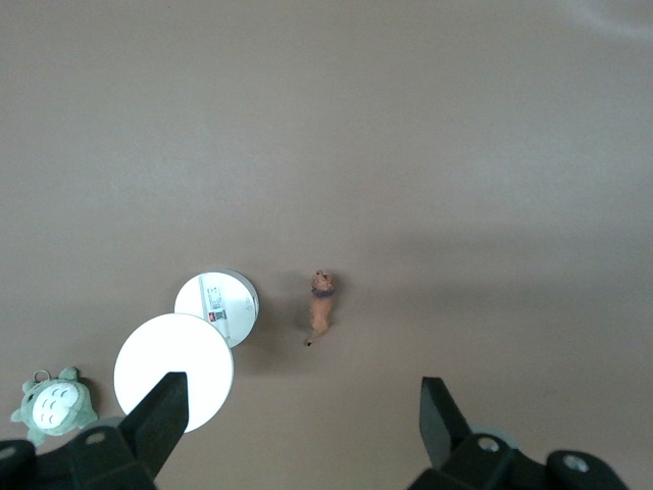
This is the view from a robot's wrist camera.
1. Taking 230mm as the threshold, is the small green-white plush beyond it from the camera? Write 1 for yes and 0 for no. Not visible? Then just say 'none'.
1
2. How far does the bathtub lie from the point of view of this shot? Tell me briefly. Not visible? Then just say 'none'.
none
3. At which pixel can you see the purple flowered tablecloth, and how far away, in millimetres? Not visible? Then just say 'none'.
none
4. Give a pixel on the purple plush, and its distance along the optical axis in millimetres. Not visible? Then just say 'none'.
none
